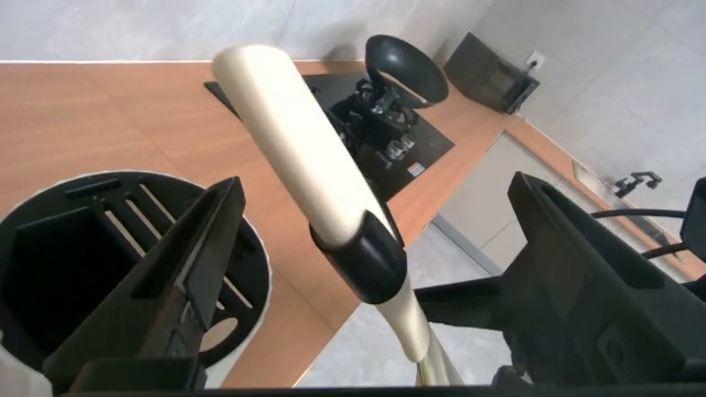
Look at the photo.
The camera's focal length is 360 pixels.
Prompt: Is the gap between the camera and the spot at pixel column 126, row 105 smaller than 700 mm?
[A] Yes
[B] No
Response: [A]

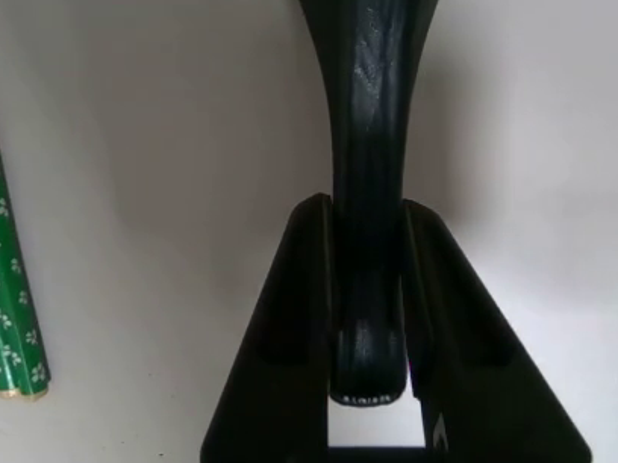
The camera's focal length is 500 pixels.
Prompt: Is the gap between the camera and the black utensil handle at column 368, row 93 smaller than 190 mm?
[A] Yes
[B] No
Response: [A]

